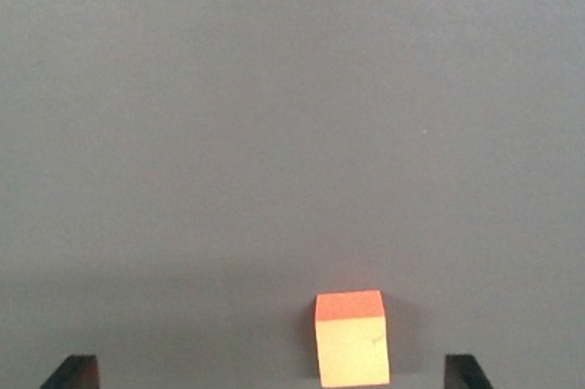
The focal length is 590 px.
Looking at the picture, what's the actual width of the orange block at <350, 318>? approx. 5.9cm
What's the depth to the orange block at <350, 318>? approx. 51.1cm
